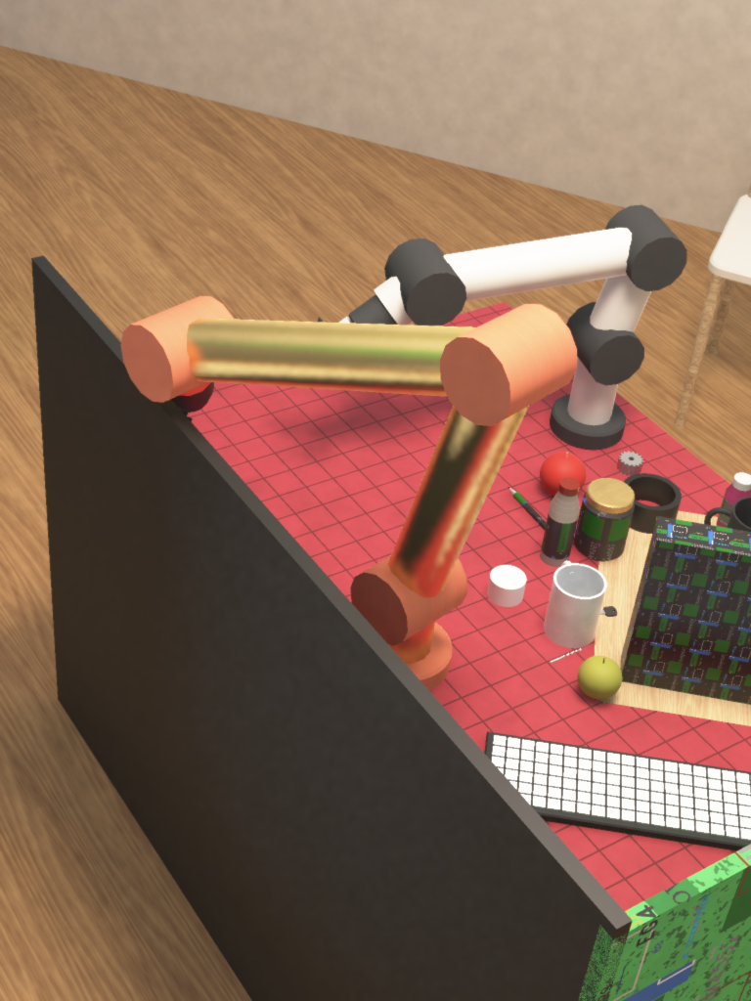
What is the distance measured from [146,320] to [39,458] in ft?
5.180

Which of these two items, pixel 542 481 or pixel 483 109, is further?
pixel 483 109

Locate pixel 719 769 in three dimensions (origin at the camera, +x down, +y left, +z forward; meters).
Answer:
(0.356, -0.454, 2.040)

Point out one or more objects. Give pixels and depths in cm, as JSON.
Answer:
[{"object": "jar", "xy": [604, 519], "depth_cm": 232.4}, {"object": "gear", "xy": [630, 463], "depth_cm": 255.2}]

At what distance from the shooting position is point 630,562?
2.385 m

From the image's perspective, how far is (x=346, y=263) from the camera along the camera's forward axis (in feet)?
14.135

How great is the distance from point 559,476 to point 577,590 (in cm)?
26.6

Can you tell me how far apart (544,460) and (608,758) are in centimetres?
60.9

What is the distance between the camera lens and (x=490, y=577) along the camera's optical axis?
2.275 meters

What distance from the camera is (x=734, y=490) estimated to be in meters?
2.419

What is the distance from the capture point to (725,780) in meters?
2.028

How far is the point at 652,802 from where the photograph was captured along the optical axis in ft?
6.521

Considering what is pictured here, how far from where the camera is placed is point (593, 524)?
233.8cm

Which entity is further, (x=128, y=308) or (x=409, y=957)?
(x=128, y=308)

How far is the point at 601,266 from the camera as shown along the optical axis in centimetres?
240.1

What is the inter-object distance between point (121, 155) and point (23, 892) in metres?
2.729

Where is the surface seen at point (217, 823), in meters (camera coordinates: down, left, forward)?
(0.493, 0.241, 2.354)

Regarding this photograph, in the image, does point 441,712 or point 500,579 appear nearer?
point 441,712
